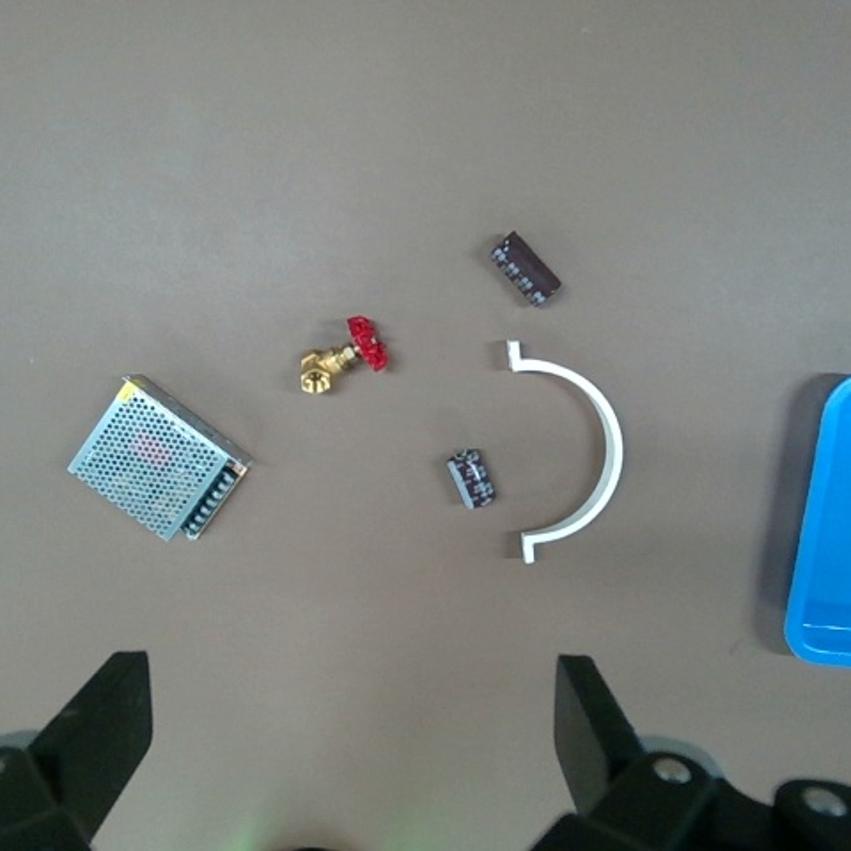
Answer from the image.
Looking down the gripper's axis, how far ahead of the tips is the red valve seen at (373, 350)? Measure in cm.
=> 41.6
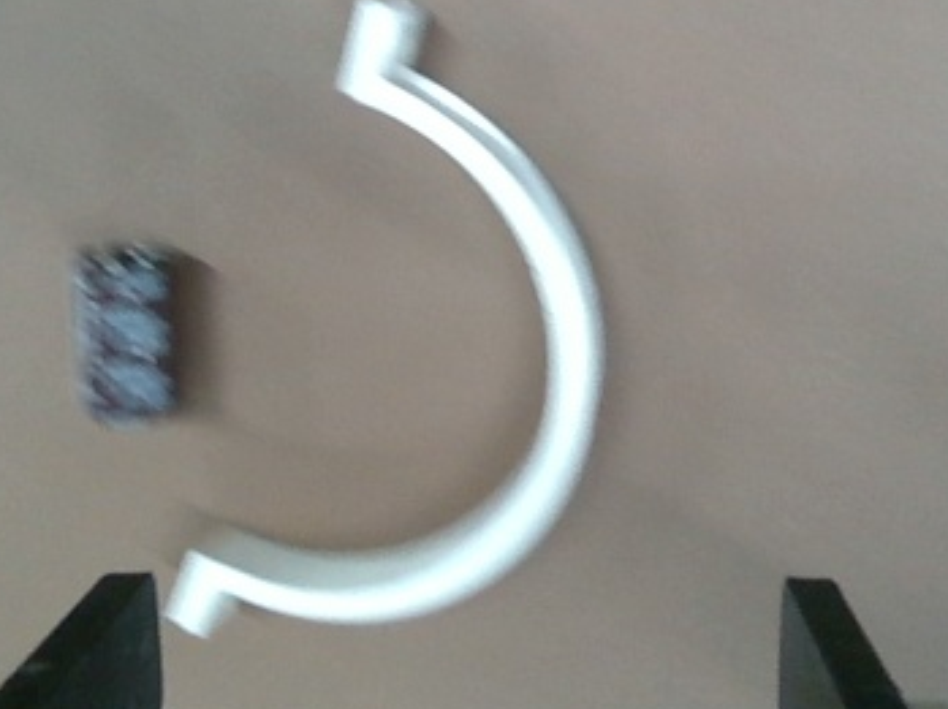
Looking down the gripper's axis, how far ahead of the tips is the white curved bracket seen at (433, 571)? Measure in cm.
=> 13.4
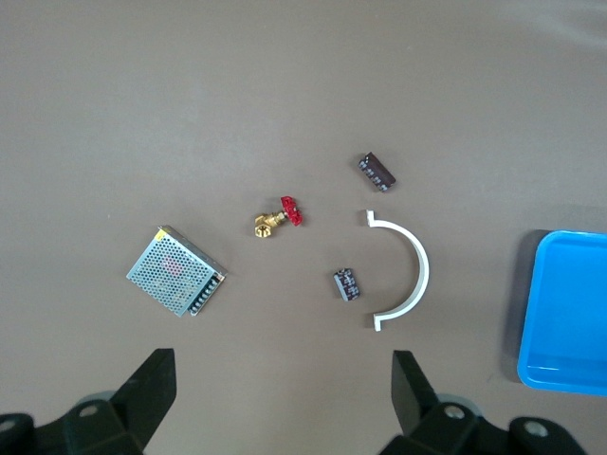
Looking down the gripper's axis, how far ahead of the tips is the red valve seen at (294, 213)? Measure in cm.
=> 40.6
